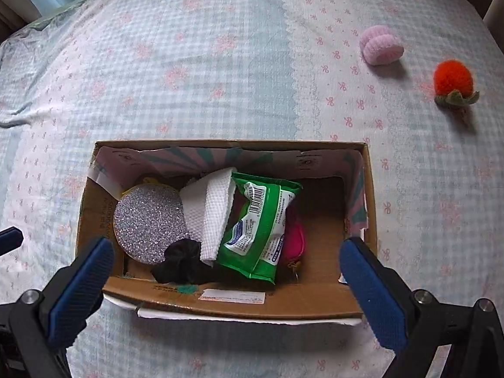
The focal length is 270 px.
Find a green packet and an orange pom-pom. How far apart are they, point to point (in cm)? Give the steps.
Green packet: at (249, 249), depth ≈ 25.2 cm
Orange pom-pom: at (447, 83), depth ≈ 28.5 cm
Difference in the image plane ≈ 37.5 cm
Depth difference = 28.5 - 25.2 = 3.3 cm
Distance = sqrt(difference in the image plane^2 + depth difference^2) = sqrt(37.5^2 + 3.3^2) = 37.6 cm
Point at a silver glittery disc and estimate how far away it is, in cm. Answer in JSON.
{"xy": [148, 216], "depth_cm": 32.8}
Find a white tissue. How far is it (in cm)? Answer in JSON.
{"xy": [208, 198], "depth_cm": 29.4}
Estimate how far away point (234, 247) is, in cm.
25.4
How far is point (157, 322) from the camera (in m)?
0.311
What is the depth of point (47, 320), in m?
0.058
